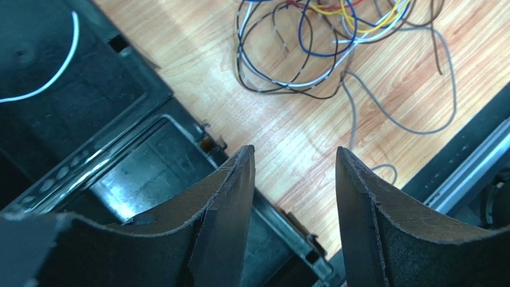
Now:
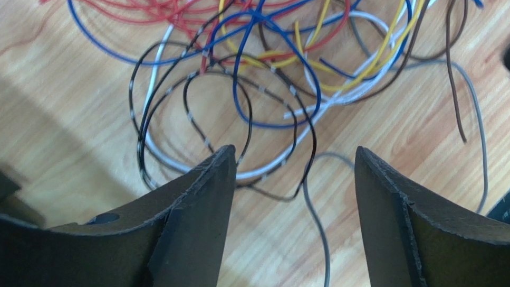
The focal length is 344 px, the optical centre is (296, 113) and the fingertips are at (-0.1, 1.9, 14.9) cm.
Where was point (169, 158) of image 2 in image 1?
[251, 66]
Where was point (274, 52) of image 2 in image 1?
[324, 6]
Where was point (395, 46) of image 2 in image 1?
[400, 11]
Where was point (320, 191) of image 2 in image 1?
[346, 103]
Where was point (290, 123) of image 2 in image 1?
[332, 53]
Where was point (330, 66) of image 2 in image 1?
[360, 20]
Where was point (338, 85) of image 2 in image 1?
[365, 30]
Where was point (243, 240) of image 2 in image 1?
[292, 131]
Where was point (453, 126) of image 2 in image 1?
[433, 72]
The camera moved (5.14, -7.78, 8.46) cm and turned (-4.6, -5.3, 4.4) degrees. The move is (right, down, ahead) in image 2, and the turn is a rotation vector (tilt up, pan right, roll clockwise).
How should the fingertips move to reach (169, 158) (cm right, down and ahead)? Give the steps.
In image 1: (251, 66)
Lens distortion: small
Without the rotation = (251, 66) rotated by (4.6, 5.3, -4.4) degrees = (278, 40)
Parallax in y = 40 - 158 = -118 px
Pixels from centre = 40 - 113 = -73 px
Depth = (focal length * move down - pixels from centre * move ahead) / parallax = (344 * (-7.78) - (-73) * 8.46) / (-118) = (-2676.32 - (-617.58)) / (-118) = -2058.74 / (-118) = 17.4 cm
Right of the camera = (x - centre x) * depth / focal length = (169 - 296) * 17.4 / 344 = -6.4 cm
Down from the camera = (y - centre y) * depth / focal length = (158 - 113) * 17.4 / 344 = 2.3 cm
Offset = (right, down, depth) - fingertips = (-6.4, 2.3, 17.4) - (-0.1, 1.9, 14.9) = (-6.3, 0.4, 2.5) cm
Between the fingers? no
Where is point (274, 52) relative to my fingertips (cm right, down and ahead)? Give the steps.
In image 1: (324, 6)
Lens distortion: small
Without the rotation = (324, 6) rotated by (4.6, 5.3, -4.4) degrees = (348, -30)
Parallax in y = -30 - 52 = -82 px
Pixels from centre = -30 - 113 = -143 px
Depth = (focal length * move down - pixels from centre * move ahead) / parallax = (344 * (-7.78) - (-143) * 8.46) / (-82) = (-2676.32 - (-1209.78)) / (-82) = -1466.54 / (-82) = 17.9 cm
Right of the camera = (x - centre x) * depth / focal length = (274 - 296) * 17.9 / 344 = -1.1 cm
Down from the camera = (y - centre y) * depth / focal length = (52 - 113) * 17.9 / 344 = -3.2 cm
Offset = (right, down, depth) - fingertips = (-1.1, -3.2, 17.9) - (-0.1, 1.9, 14.9) = (-1.0, -5.1, 3.0) cm
Between the fingers? no
